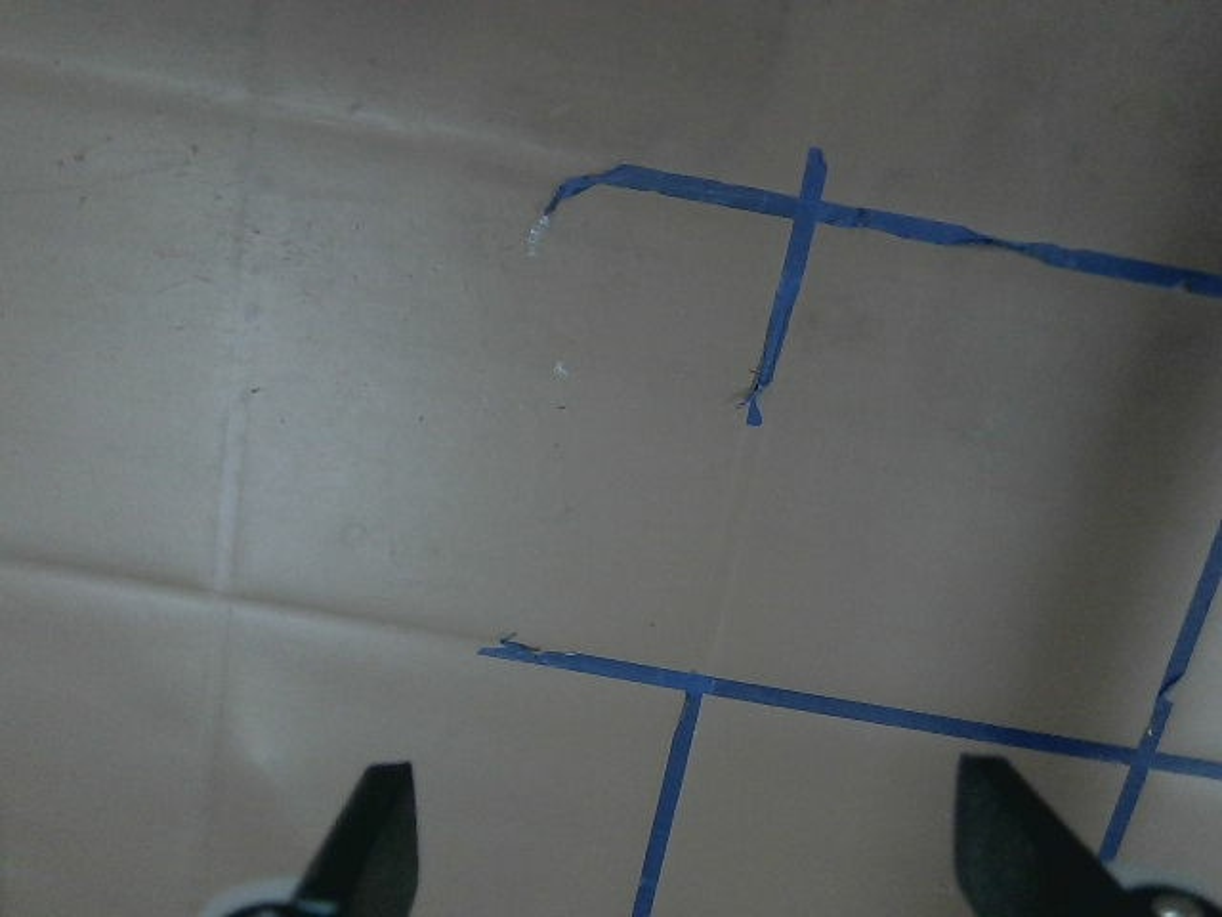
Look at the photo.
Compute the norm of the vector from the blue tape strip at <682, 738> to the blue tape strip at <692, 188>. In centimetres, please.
27.8 cm
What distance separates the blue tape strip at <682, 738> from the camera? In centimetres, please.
46.9 cm
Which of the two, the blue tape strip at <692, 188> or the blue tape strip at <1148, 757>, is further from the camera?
The blue tape strip at <1148, 757>
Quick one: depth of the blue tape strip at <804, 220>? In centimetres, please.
40.5 cm
